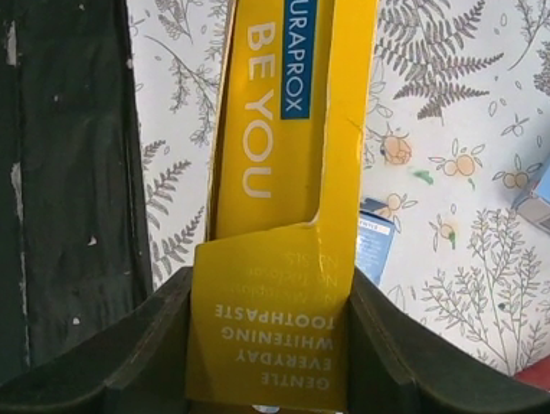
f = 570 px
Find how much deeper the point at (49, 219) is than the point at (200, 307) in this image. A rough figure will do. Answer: 21 centimetres
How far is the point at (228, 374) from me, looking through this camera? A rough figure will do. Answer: 12 centimetres
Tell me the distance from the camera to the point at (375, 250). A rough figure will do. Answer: 30 centimetres
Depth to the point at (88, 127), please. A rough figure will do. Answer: 34 centimetres
